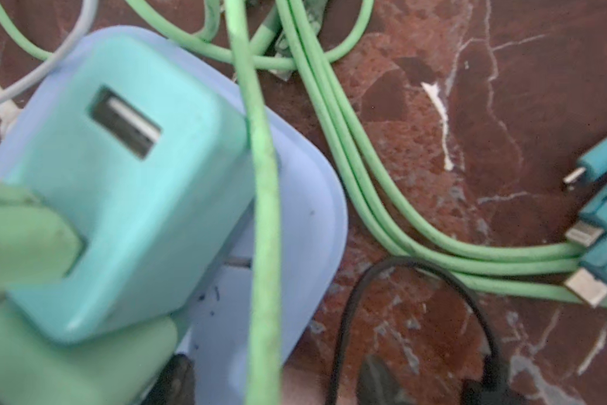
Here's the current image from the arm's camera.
Input: Would the teal plug near (135,155) have to move leftward in the picture to reach its centre?
Output: no
Input: Suppose the robot wants the teal plug near (135,155) dead centre in its view. Should it rotate the camera right or left?
Output: left
